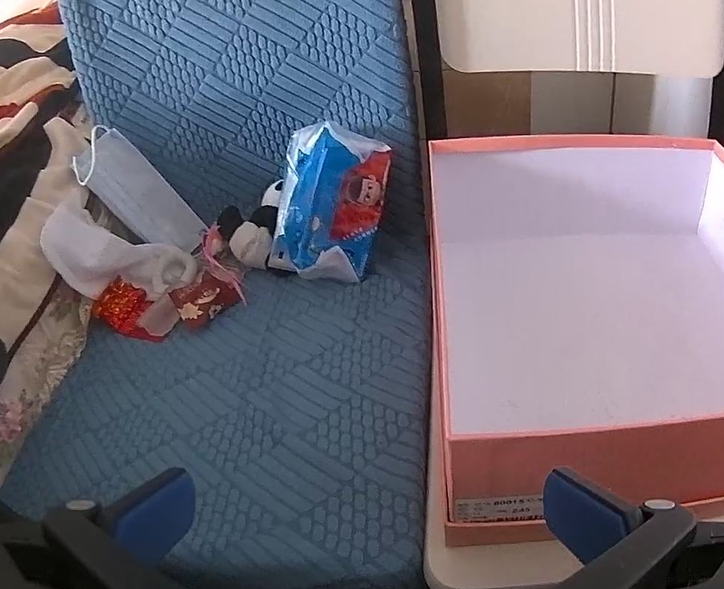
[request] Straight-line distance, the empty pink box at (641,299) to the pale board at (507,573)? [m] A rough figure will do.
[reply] About 0.30 m.
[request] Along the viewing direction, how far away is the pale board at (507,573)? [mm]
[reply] Estimated at 294 mm.
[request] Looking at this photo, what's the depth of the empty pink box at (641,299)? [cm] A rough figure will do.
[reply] That's 47 cm.
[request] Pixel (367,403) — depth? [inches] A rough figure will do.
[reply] I'd estimate 17 in.
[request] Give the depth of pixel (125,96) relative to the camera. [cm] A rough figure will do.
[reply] It's 53 cm away.
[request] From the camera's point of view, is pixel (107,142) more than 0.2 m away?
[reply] Yes
